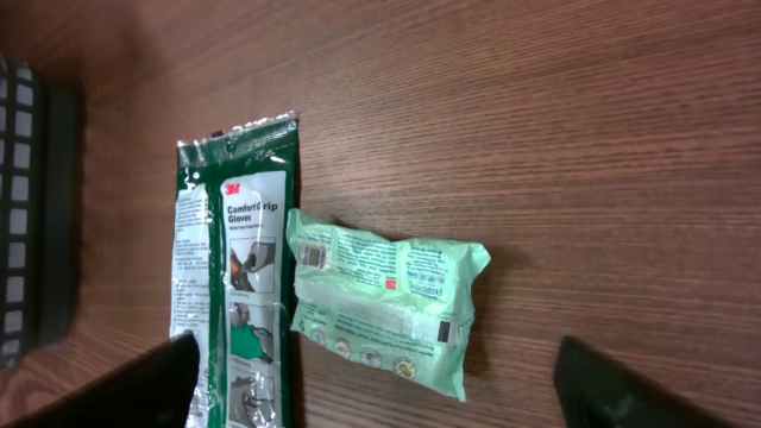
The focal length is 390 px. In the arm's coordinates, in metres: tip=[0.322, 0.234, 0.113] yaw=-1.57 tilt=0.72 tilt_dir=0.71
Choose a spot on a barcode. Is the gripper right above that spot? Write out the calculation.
Barcode: pixel (313, 253)
Where the gripper would land: (494, 299)
Gap right in the image: about -0.101 m
Gap up in the image: about 0.023 m
Image right, in the arm's axes = (cos(yaw), sin(yaw)) = (cos(-1.57), sin(-1.57)) = (0.001, -1.000)
Image up, in the arm's axes = (-sin(yaw), cos(yaw)) = (1.000, 0.001)
Move = gap right * image right + gap up * image up = -0.101 * (0.001, -1.000) + 0.023 * (1.000, 0.001) = (0.023, 0.101) m
Target = tip + move = (0.322, 0.234) + (0.023, 0.101) = (0.345, 0.335) m
Length of the move = sqrt(0.023^2 + 0.101^2) = 0.104 m
Lined up (within 0.02 m)? 0.104 >= 0.02, so no
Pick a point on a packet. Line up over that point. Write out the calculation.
Packet: pixel (384, 309)
Where the gripper would land: (494, 299)
Gap right in the image: about -0.052 m
Gap up in the image: about -0.006 m
Image right, in the arm's axes = (cos(yaw), sin(yaw)) = (cos(-1.57), sin(-1.57)) = (0.001, -1.000)
Image up, in the arm's axes = (-sin(yaw), cos(yaw)) = (1.000, 0.001)
Move = gap right * image right + gap up * image up = -0.052 * (0.001, -1.000) + (-0.006) * (1.000, 0.001) = (-0.006, 0.052) m
Target = tip + move = (0.322, 0.234) + (-0.006, 0.052) = (0.316, 0.286) m
Length of the move = sqrt((-0.006)^2 + 0.052^2) = 0.052 m
Lined up to begin with (within 0.02 m)? 0.052 >= 0.02, so no
